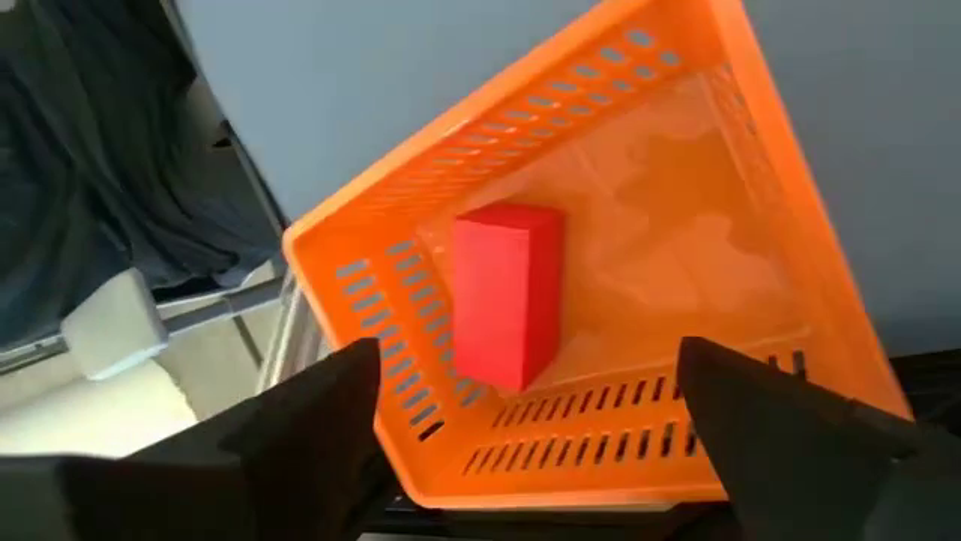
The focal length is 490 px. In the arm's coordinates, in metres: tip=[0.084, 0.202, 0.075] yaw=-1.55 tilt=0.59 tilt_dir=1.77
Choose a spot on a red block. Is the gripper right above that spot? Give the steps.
Red block: pixel (508, 293)
Spot straight below the gripper: (639, 241)
Gap right in the image ≈ -0.035 m
Gap up in the image ≈ -0.018 m
Image right, in the arm's axes = (cos(yaw), sin(yaw)) = (cos(-1.55), sin(-1.55)) = (0.021, -1.000)
Image up, in the arm's axes = (-sin(yaw), cos(yaw)) = (1.000, 0.021)
Move = gap right · image right + gap up · image up = -0.035 · (0.021, -1.000) + (-0.018) · (1.000, 0.021) = (-0.019, 0.035) m
Target = tip + move = (0.084, 0.202) + (-0.019, 0.035) = (0.065, 0.237) m
Distance to move = √((-0.019)² + 0.035²) = 0.040 m
Lined up (within 0.02 m)? 0.040 ≥ 0.02, so no
